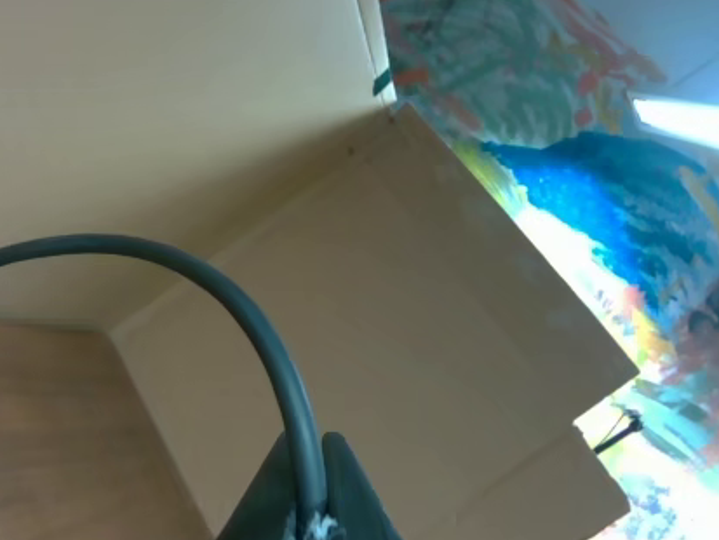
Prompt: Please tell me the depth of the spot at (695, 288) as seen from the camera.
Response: Close to 2.61 metres.

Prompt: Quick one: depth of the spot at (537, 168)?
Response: Looks like 2.81 metres.

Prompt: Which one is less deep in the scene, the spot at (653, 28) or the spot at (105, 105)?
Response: Should be the spot at (105, 105).

